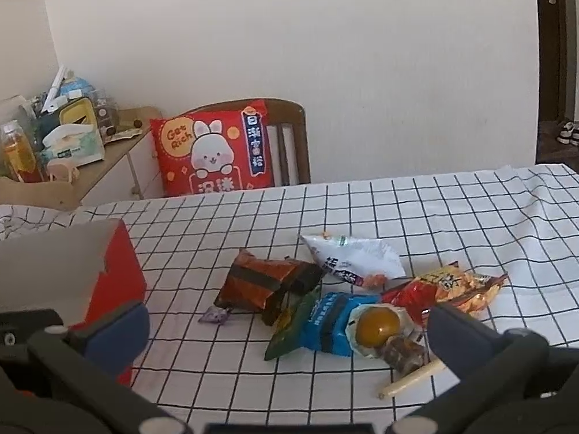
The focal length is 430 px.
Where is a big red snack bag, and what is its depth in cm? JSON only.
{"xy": [208, 152], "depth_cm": 123.6}
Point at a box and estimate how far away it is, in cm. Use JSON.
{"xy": [80, 271], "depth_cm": 54.0}
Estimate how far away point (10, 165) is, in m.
0.818
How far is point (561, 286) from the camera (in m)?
0.432
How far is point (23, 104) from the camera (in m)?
0.934
